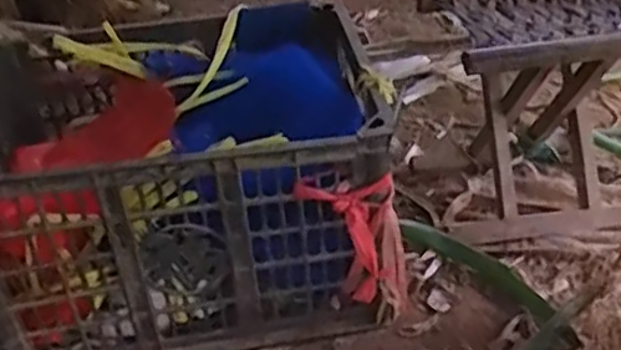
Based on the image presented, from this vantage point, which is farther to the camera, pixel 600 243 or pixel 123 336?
pixel 600 243

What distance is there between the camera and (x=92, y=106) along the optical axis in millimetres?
1082

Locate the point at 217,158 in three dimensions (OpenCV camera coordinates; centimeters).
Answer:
(-9.6, -1.7, 79.0)

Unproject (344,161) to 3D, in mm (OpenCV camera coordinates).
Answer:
(36, -15, 816)

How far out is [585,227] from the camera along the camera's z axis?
106.4cm

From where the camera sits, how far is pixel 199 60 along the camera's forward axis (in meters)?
1.059

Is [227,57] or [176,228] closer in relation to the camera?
[176,228]

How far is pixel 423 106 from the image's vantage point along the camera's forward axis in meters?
1.358

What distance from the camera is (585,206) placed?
107.3 cm

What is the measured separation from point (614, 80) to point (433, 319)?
2.148 feet

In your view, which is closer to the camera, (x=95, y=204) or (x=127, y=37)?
(x=95, y=204)

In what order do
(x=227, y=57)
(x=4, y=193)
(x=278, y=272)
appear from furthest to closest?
(x=227, y=57)
(x=278, y=272)
(x=4, y=193)

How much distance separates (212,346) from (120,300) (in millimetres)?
128

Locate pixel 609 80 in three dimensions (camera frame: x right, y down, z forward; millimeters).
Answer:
(529, -167, 1354)

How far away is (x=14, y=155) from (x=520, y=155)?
739mm

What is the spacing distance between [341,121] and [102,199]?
0.276 meters

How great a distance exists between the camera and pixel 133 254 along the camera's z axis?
0.865 m

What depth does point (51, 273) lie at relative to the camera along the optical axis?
85.7 cm

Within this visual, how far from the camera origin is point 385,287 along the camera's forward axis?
0.900 metres

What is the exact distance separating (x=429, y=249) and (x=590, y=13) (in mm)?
383

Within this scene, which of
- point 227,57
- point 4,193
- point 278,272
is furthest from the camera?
point 227,57

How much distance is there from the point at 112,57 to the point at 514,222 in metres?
0.589

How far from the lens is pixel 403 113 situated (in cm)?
132.9
